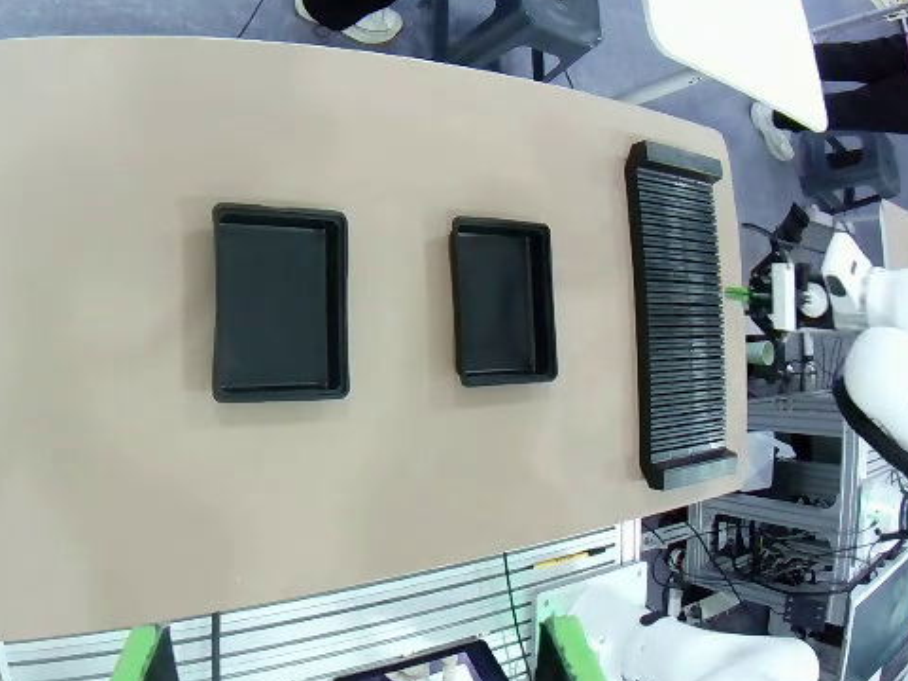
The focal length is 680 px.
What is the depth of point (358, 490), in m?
0.731
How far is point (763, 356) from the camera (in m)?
2.265
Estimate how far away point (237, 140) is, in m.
0.645
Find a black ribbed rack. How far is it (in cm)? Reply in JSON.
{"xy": [672, 218], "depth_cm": 86.9}
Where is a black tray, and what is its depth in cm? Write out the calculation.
Position in the image: (500, 258)
Edge pixels: (499, 219), (507, 382)
Apparent size = √((507 − 499)² + (382 − 219)²) = 163 px
True size ≈ 19.0 cm
Distance = focal length × true size ÷ apparent size = 680 × 19.0 ÷ 163 = 79.3 cm
